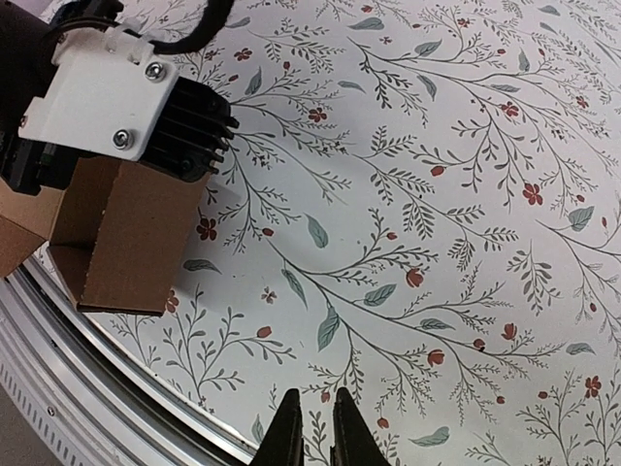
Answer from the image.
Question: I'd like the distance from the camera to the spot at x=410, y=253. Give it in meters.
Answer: The camera is 0.217 meters from the spot at x=410, y=253.

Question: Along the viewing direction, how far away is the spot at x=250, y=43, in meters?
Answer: Roughly 0.280 meters from the viewpoint.

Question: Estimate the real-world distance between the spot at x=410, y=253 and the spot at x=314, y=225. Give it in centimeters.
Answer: The distance is about 6.9 centimeters.

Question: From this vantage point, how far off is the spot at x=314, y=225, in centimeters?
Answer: I'd say 23.1 centimeters.

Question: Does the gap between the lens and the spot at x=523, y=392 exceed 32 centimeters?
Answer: no

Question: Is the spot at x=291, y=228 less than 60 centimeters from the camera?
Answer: yes

